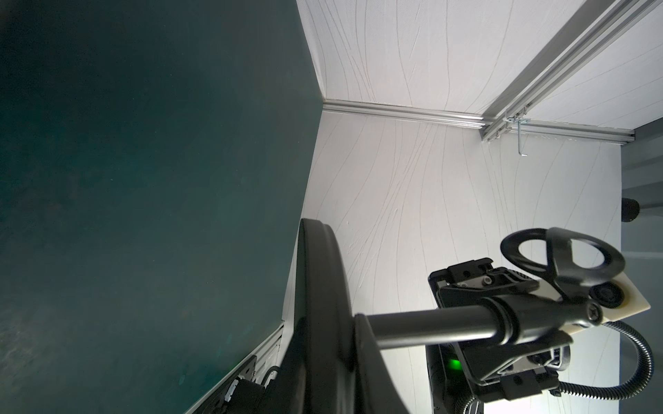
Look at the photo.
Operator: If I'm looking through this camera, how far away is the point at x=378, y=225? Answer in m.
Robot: Maybe 0.768 meters.
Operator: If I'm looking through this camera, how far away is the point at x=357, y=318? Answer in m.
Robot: Maybe 0.082 meters.
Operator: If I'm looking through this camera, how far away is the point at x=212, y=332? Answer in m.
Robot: Maybe 0.376 meters.
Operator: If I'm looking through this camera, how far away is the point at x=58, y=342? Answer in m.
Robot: Maybe 0.177 meters.
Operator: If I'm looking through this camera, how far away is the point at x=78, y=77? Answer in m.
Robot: Maybe 0.162 meters.
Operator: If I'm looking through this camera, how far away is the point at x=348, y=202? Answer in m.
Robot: Maybe 0.788 meters.
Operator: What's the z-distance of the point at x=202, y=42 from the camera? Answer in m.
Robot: Somewhere near 0.260 meters.
